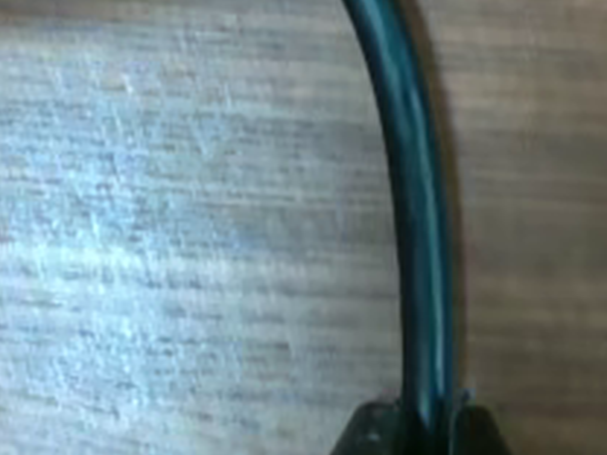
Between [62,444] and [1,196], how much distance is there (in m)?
0.028

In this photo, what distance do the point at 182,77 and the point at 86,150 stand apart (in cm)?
1.4

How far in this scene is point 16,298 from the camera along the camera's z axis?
0.111 metres

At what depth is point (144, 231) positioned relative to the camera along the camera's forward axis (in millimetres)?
110

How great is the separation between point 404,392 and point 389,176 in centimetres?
2.4

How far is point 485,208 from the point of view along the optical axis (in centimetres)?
10.7

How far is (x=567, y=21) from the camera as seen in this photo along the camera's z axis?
0.352 feet

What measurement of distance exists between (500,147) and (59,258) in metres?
0.051

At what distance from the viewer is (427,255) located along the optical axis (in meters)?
0.105

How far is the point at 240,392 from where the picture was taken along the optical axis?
108mm

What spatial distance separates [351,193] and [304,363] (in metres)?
0.019

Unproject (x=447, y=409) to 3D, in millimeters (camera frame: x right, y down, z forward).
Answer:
(16, 20, 104)

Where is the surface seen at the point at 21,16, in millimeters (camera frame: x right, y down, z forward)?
(-32, -25, 113)

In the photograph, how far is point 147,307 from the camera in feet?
0.359

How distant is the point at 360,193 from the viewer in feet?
0.355

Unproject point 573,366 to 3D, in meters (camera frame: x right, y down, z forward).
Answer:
(0.030, 0.015, 0.105)

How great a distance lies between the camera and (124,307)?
0.360 ft

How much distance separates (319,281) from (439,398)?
1.8 cm
